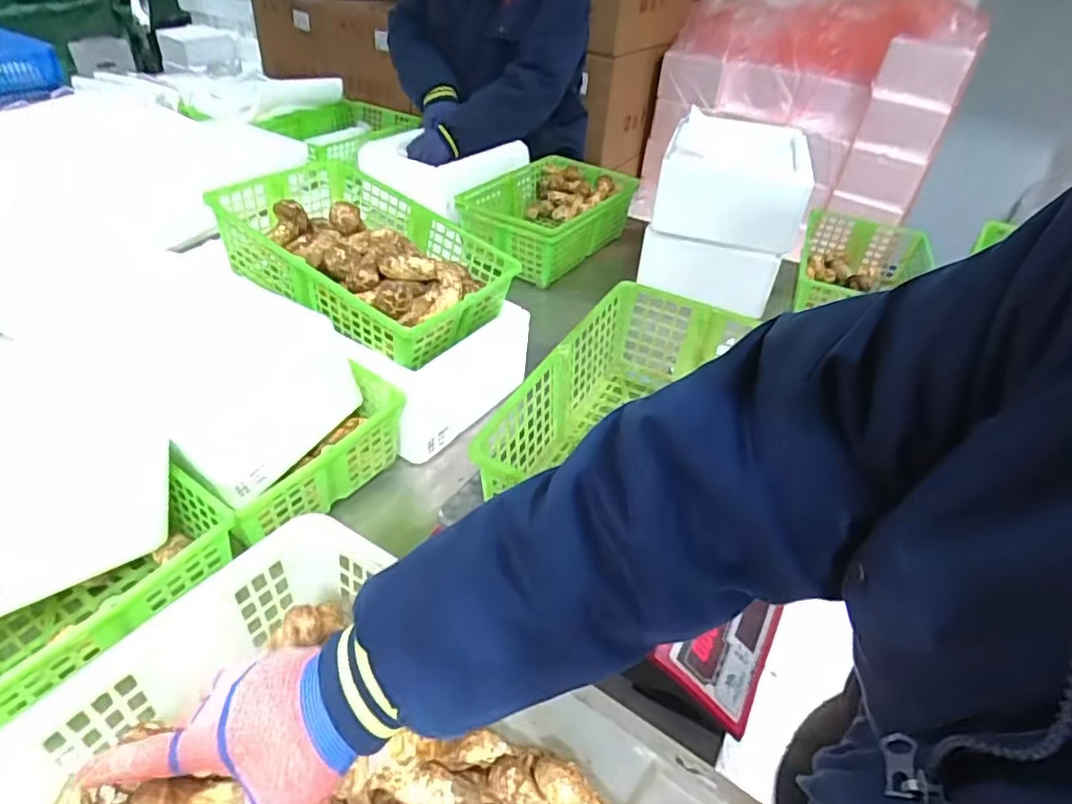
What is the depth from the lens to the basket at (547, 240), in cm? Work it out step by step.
Edge pixels: (456, 209), (638, 181)
Actual size parallel to the image plane ≈ 35.6 cm
Apparent size = sqrt((638 - 456)^2 + (209 - 181)^2) = 184 px
Focal length ≈ 610 px
Depth = focal length * actual size / apparent size = 610 * 35.6 / 184 = 118.0 cm
